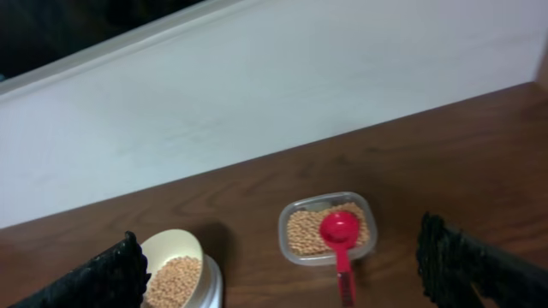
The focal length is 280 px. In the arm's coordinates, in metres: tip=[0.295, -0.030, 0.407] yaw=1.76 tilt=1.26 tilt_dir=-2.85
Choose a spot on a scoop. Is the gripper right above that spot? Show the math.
Scoop: pixel (339, 226)
Spot straight below the gripper: below the image
Offset right in the image: about 0.014 m
Offset up in the image: about 0.217 m
Image right, in the arm's axes = (cos(yaw), sin(yaw)) = (cos(1.76), sin(1.76)) = (-0.188, 0.982)
Image up, in the arm's axes = (-sin(yaw), cos(yaw)) = (-0.982, -0.188)
Move = offset right * image right + offset up * image up = 0.014 * (-0.188, 0.982) + 0.217 * (-0.982, -0.188) = (-0.216, -0.027) m
Goal = tip + move = (0.295, -0.030) + (-0.216, -0.027) = (0.079, -0.057) m
Distance to move = sqrt((-0.216)^2 + (-0.027)^2) = 0.218 m
Lined up (within 0.02 m)? 0.218 >= 0.02, so no
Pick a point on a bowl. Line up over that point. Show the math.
Bowl: pixel (317, 204)
Spot straight below the gripper: below the image
Offset right in the image: about -0.018 m
Offset up in the image: about 0.267 m
Image right, in the arm's axes = (cos(yaw), sin(yaw)) = (cos(1.76), sin(1.76)) = (-0.188, 0.982)
Image up, in the arm's axes = (-sin(yaw), cos(yaw)) = (-0.982, -0.188)
Move = offset right * image right + offset up * image up = -0.018 * (-0.188, 0.982) + 0.267 * (-0.982, -0.188) = (-0.259, -0.068) m
Goal = tip + move = (0.295, -0.030) + (-0.259, -0.068) = (0.036, -0.098) m
Distance to move = sqrt((-0.259)^2 + (-0.068)^2) = 0.268 m
Lined up before moving (within 0.02 m)? 0.268 >= 0.02, so no
